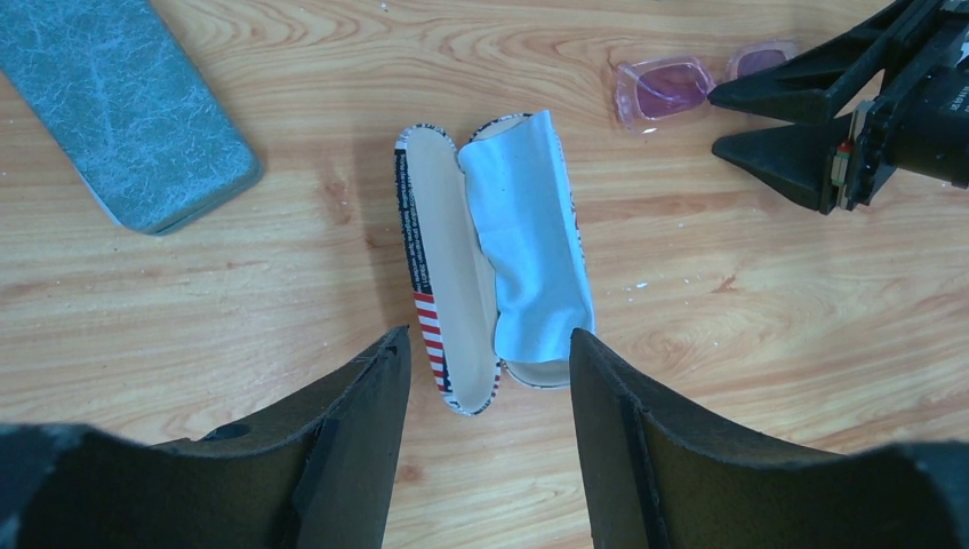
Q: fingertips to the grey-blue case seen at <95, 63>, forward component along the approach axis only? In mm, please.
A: Something like 130 millimetres.
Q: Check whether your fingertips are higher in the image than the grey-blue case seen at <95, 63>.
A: No.
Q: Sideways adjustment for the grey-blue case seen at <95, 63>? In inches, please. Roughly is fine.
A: Probably 7 inches left.
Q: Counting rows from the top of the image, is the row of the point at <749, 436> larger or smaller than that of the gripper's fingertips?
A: The row number is larger for the point at <749, 436>.
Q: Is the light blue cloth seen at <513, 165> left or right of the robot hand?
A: For the light blue cloth seen at <513, 165>, it's right.
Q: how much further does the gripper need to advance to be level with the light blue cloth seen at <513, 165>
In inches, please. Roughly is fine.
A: About 6 inches, forward only.
